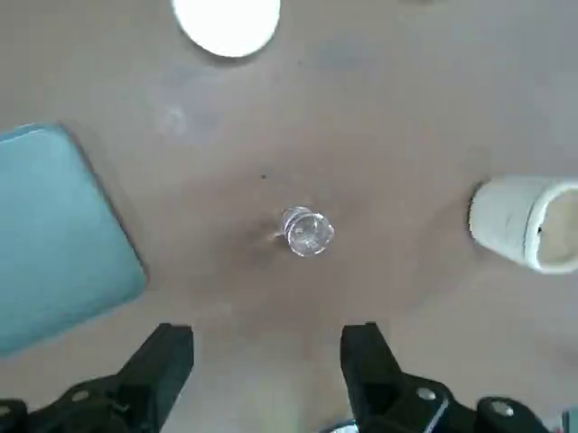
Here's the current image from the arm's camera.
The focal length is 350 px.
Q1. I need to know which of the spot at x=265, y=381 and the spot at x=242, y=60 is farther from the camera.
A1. The spot at x=265, y=381, I'd say.

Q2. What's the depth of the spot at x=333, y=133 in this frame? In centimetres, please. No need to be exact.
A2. It's roughly 51 cm from the lens.

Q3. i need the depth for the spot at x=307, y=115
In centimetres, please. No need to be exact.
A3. Maybe 49 cm.

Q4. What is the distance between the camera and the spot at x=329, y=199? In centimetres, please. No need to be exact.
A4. The depth is 53 cm.

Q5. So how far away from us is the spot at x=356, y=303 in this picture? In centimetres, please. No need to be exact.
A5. About 58 cm.

